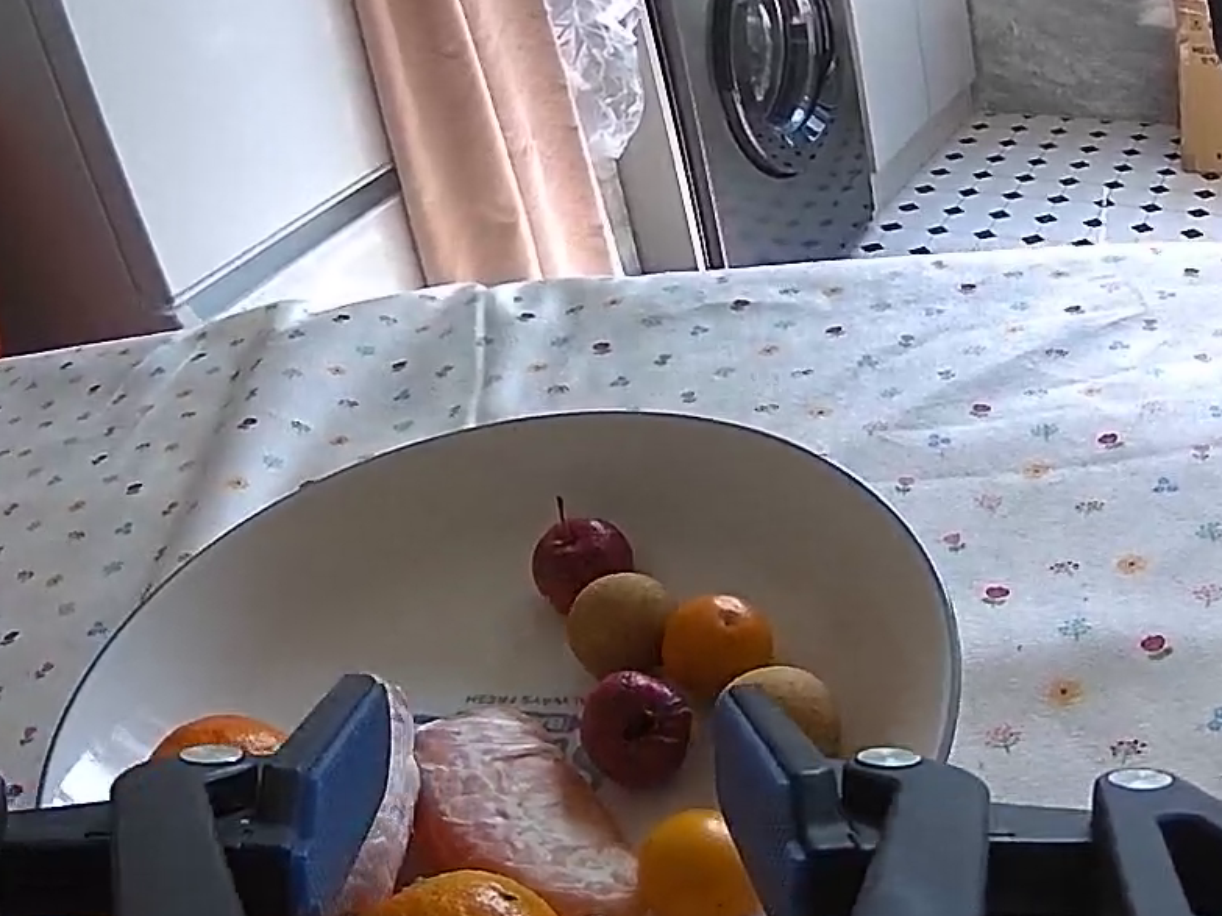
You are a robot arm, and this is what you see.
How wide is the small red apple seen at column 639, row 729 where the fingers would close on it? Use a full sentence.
The width across the small red apple seen at column 639, row 729 works out to 2.5 cm.
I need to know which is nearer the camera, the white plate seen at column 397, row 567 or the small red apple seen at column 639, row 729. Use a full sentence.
Between the white plate seen at column 397, row 567 and the small red apple seen at column 639, row 729, the one that comes first in depth is the small red apple.
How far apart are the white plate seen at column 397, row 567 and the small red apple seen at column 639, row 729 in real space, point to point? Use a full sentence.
In the real scene, the white plate seen at column 397, row 567 and the small red apple seen at column 639, row 729 are separated by 10.2 cm, point to point.
